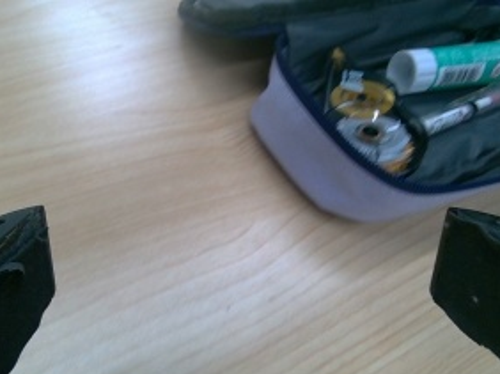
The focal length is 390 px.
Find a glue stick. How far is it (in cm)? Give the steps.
Position in the image: (474, 64)
Edge pixels: (465, 45), (469, 86)
Size in pixels = sqrt((469 - 465)^2 + (86 - 45)^2) = 41 px
Real size ≈ 2.4 cm
Distance = focal length * real size / size in pixels = 390 * 2.4 / 41 = 22.8 cm
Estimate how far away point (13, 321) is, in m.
0.075
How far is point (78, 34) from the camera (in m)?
0.253
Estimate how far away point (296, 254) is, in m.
0.179
